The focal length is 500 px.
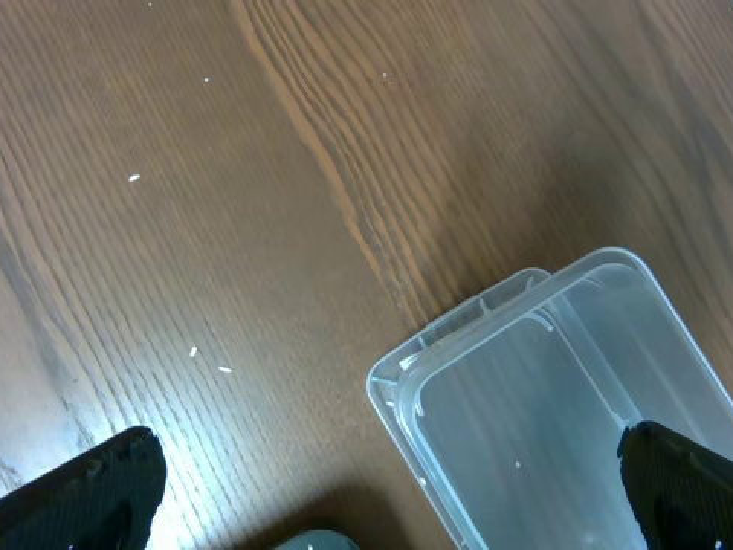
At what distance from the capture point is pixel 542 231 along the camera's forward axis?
333 millimetres

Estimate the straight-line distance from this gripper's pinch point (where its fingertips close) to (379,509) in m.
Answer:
0.227

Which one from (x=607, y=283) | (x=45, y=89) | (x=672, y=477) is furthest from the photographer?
(x=45, y=89)

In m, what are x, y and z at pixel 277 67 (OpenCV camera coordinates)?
(-0.059, -0.137, 0.331)

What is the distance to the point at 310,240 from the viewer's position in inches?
12.44

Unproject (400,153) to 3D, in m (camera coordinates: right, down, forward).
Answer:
(0.023, -0.081, 0.331)

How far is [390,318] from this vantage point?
12.33 inches

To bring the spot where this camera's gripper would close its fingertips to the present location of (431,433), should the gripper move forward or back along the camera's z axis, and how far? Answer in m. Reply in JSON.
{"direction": "forward", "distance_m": 0.207}

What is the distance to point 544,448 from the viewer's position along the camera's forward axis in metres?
0.307

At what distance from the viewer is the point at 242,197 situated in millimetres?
316

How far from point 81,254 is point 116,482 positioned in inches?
10.16

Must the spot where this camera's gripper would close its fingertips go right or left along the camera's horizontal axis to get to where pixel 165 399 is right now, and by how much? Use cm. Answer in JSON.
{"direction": "left", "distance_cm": 12.0}

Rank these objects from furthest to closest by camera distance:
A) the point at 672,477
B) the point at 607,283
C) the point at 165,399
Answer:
the point at 165,399
the point at 607,283
the point at 672,477

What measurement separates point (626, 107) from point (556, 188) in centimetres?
8.8

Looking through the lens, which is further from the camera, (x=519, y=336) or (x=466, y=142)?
(x=466, y=142)

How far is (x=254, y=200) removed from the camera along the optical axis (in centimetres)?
31.6

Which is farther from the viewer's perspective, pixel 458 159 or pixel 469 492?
pixel 458 159

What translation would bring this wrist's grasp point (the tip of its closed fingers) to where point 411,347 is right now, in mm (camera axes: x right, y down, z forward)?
(25, 11, 216)

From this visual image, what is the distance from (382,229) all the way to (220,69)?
0.149 m

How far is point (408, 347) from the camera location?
31.1 cm

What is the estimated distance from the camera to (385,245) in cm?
32.0

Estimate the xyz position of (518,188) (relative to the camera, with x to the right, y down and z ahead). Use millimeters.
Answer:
(104, -59, 335)

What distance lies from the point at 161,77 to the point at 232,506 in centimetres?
26.9

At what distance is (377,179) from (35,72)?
22.3 cm

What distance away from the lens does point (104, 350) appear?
29.5cm

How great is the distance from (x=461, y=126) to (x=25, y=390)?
1.027 feet
